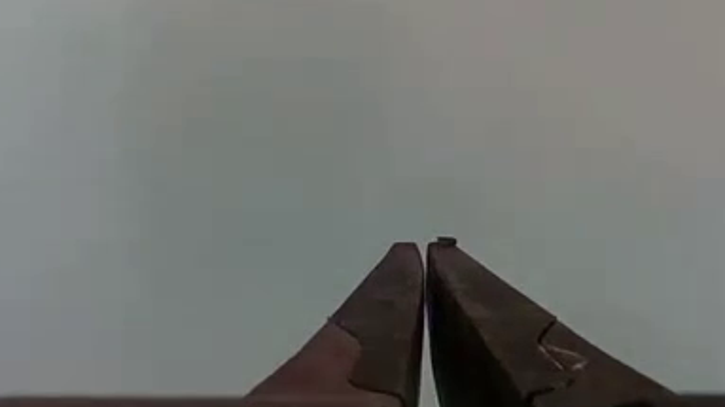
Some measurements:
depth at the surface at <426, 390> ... 15 centimetres
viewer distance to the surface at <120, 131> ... 14 centimetres
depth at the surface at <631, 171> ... 15 centimetres
